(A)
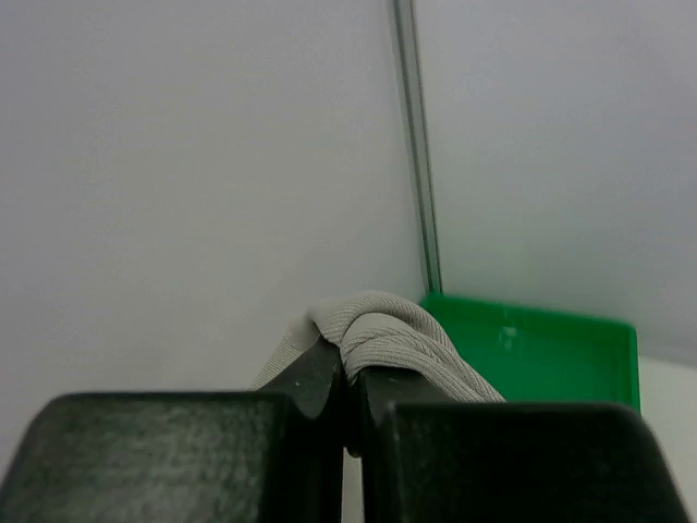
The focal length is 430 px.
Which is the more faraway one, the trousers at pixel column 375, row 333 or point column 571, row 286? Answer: Point column 571, row 286
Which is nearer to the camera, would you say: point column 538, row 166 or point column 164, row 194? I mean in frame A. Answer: Point column 164, row 194
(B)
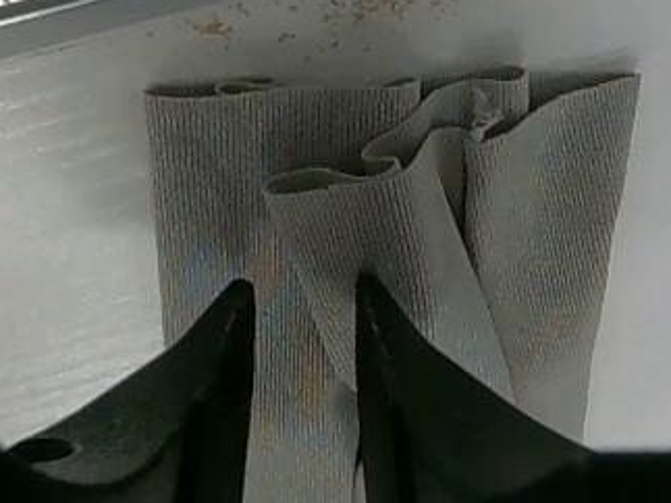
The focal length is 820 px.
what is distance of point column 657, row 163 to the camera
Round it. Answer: 18 cm
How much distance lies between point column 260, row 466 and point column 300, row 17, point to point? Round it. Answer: 11 cm
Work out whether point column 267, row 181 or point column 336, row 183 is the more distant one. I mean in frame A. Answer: Point column 336, row 183
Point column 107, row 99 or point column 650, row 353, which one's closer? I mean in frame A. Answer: Point column 107, row 99
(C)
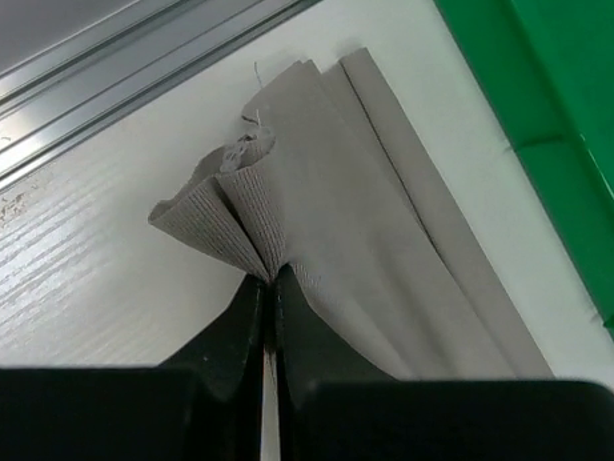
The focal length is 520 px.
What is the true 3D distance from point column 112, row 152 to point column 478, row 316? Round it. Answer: 22 cm
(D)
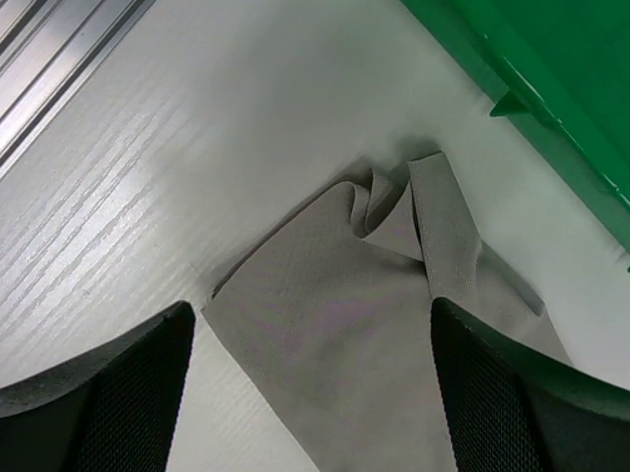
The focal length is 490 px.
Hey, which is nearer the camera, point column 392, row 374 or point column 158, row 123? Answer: Point column 158, row 123
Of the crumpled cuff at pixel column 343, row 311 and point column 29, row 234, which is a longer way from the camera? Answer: The crumpled cuff at pixel column 343, row 311
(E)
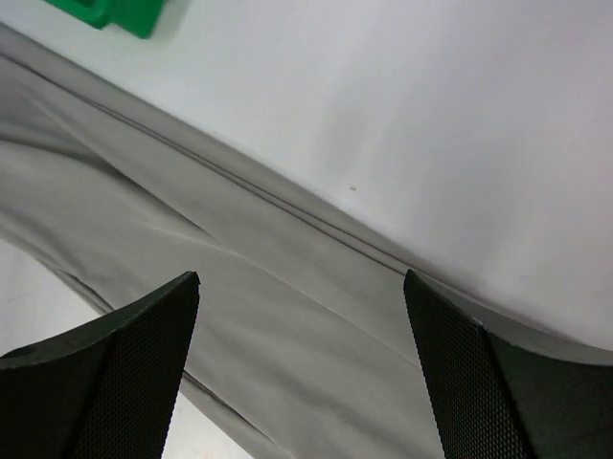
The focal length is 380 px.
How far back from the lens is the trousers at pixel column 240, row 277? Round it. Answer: 31 cm
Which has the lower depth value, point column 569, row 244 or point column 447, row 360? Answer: Point column 447, row 360
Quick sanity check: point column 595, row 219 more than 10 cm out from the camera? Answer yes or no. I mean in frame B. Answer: Yes
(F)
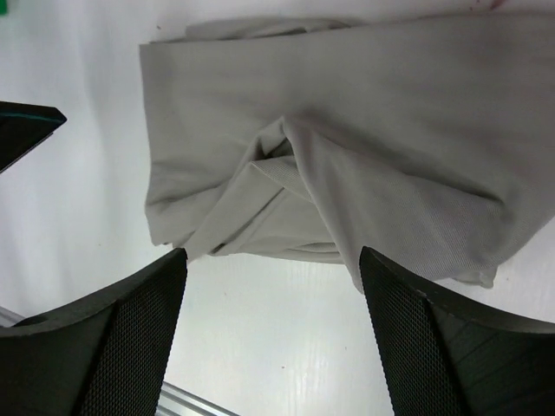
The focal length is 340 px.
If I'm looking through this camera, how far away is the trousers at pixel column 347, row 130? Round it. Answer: 25 cm
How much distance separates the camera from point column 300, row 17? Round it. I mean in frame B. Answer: 14 cm
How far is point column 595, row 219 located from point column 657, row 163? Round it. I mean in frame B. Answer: 2 cm
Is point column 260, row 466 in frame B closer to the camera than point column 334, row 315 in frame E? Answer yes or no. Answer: Yes
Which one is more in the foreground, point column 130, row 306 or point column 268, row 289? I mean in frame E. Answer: Point column 130, row 306
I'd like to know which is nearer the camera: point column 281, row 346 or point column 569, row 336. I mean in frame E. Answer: Point column 569, row 336
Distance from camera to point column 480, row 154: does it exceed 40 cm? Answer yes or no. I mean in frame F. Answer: No
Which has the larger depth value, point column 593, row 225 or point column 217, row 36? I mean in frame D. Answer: Point column 593, row 225
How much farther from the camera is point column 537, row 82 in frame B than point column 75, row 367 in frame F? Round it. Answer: 9 cm
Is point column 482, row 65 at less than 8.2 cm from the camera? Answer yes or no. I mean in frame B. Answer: No
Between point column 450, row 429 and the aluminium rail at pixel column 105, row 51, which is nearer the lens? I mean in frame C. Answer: Point column 450, row 429
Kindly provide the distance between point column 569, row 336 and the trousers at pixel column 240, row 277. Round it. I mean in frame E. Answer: 23 cm
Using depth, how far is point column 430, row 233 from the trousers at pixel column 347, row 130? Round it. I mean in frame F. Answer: 10 cm
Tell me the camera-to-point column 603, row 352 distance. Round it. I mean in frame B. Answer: 21 cm
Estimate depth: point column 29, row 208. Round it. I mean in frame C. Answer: 23 cm
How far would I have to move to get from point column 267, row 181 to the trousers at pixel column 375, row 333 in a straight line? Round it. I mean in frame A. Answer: 34 cm
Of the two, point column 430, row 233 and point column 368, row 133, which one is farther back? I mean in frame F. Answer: Point column 368, row 133
